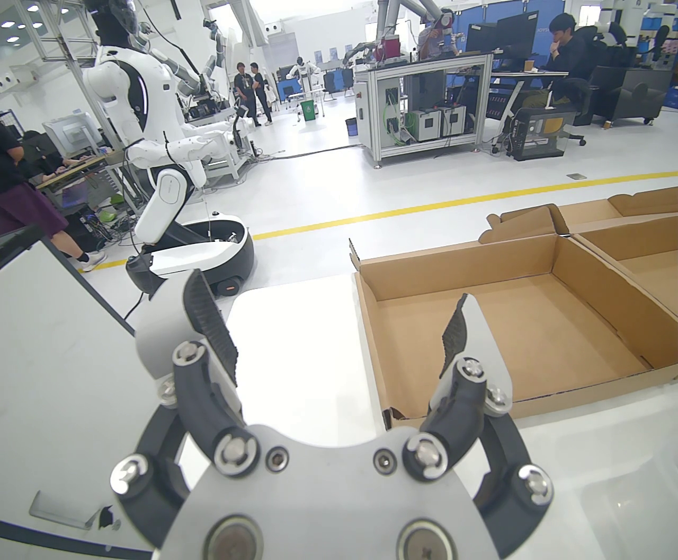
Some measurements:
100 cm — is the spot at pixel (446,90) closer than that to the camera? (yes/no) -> no
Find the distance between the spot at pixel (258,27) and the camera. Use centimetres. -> 420.1 cm
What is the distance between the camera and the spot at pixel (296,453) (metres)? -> 0.061 m
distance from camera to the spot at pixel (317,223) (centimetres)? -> 213.4 cm
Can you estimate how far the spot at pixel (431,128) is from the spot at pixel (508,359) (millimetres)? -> 3055 mm
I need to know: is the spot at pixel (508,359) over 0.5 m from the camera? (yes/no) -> no
